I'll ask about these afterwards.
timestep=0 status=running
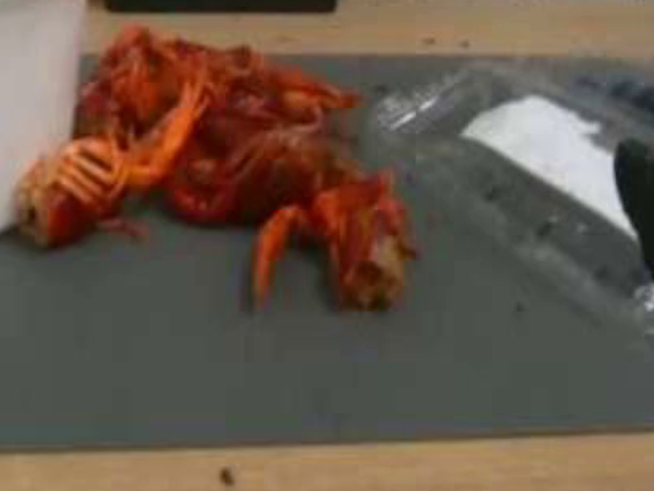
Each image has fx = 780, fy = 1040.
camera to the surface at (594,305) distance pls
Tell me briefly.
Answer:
Close to 32.7 cm.
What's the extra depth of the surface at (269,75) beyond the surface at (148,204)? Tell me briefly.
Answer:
The surface at (269,75) is farther by 10.4 cm.
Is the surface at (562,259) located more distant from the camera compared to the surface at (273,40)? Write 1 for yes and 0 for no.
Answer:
0
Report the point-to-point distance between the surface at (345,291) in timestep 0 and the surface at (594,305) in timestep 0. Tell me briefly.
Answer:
Close to 10.0 cm.
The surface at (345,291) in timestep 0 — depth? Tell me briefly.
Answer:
Roughly 30.9 cm from the viewpoint.
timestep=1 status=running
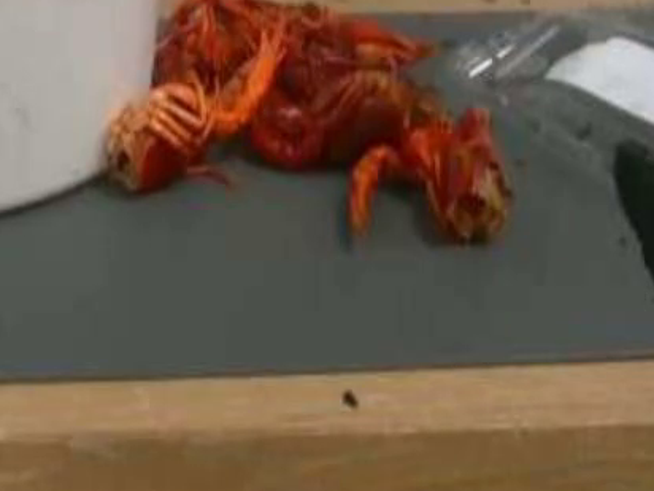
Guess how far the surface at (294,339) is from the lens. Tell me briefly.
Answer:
The camera is 25.4 cm from the surface at (294,339).
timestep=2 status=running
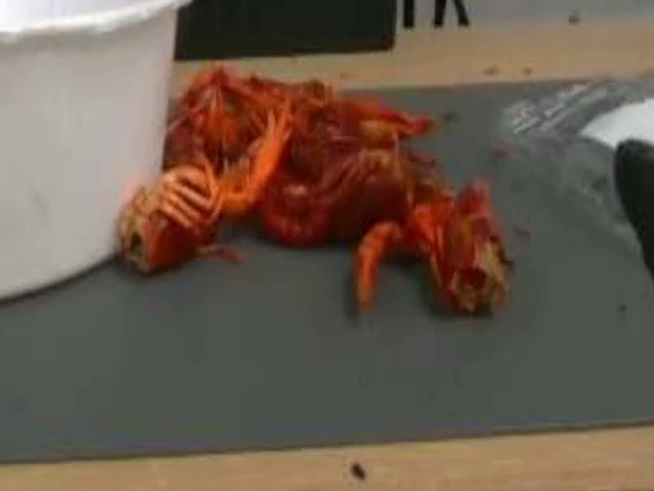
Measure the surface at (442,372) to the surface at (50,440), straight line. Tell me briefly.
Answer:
They're about 13.7 cm apart.
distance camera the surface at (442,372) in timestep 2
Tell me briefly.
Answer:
Close to 29.0 cm.
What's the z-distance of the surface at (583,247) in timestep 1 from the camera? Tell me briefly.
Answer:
31.5 cm.
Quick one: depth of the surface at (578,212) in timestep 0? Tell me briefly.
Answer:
35.9 cm or so.
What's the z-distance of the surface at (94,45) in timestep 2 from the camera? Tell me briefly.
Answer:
29.9 cm.
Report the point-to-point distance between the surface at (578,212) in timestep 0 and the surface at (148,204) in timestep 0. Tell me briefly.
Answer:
roughly 19.6 cm
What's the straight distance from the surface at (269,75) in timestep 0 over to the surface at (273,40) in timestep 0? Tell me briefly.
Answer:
Roughly 19.0 cm in a straight line.
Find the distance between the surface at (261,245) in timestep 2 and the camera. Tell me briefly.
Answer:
Depth: 37.4 cm.
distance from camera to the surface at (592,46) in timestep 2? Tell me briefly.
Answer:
Looks like 79.6 cm.
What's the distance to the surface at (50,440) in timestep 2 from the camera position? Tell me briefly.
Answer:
Somewhere near 24.8 cm.
